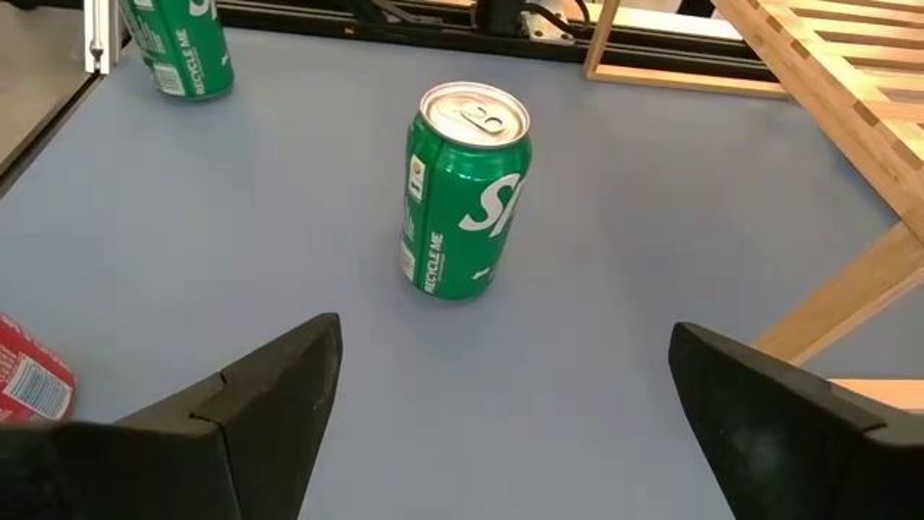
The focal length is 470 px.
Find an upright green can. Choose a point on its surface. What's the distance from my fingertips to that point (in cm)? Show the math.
Where the fingertips would meet: at (512, 341), depth ≈ 10.9 cm
Upright green can: at (465, 188), depth ≈ 22.7 cm
Forward = object depth − fingertip depth = 22.7 − 10.9 = 11.8 cm
Right of the fingertips ≈ -1.1 cm
Down from the fingertips ≈ -5.4 cm
Distance = √(forward² + right² + down²) = √(11.8² + (-1.1)² + (-5.4)²) = 13.0 cm
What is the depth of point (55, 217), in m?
0.305
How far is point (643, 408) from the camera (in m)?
0.276
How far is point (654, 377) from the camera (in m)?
0.291
